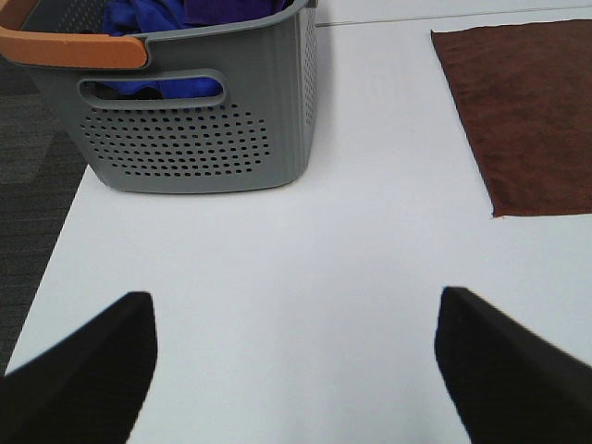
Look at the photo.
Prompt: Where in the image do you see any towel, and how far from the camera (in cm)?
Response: (527, 116), 52.1 cm

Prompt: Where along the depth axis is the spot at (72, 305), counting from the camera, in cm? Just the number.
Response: 41.4

